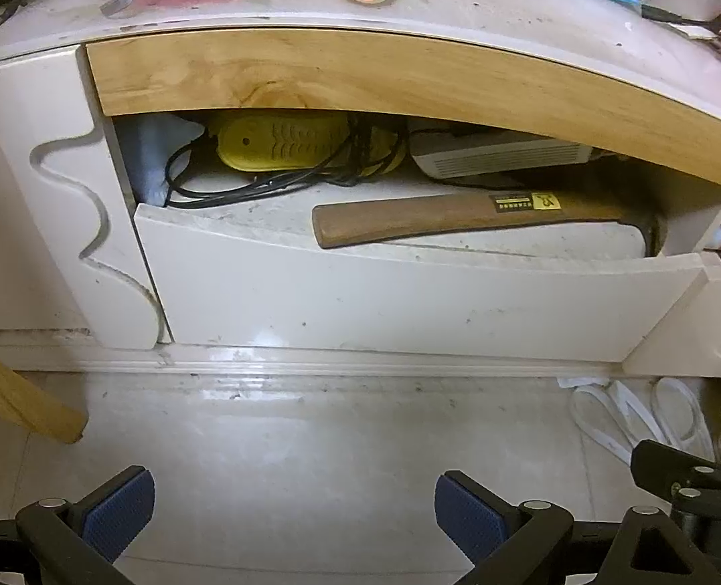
For the log: distance between the open cream drawer near x=403, y=305 and the wooden-handled hammer near x=470, y=214? Round it. Say it as you would aloud.
nine centimetres
Depth reading at the wooden-handled hammer near x=470, y=214? Round it. Say it as you would aloud.
thirty-six centimetres
how far away is the open cream drawer near x=403, y=305 from the camera in this shot
Round it. Say it as you would aloud.
thirty-nine centimetres
what depth is the spot at pixel x=450, y=566 at
Round it. Say it as you would aloud.
forty centimetres
Report the point-to-point distance between the spot at pixel x=568, y=506 and the spot at pixel x=569, y=187. Round it. Say it as you would aloud.
thirty centimetres
